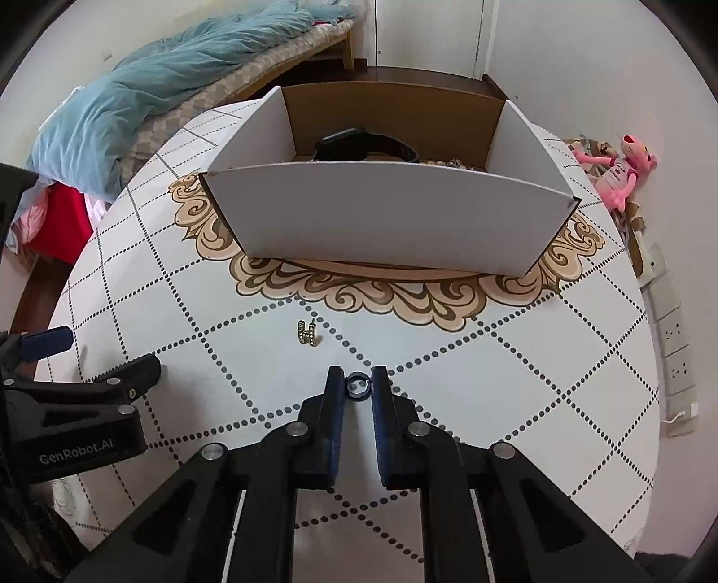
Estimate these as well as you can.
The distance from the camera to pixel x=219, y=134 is 26.4 cm.
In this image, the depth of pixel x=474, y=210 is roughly 11.2 cm.
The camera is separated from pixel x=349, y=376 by 13.0 cm.
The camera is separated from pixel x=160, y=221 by 19.5 cm.
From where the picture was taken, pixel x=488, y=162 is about 19.0 cm away.
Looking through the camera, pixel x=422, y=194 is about 10.9 cm away.
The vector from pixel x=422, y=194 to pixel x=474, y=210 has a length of 2.6 cm.
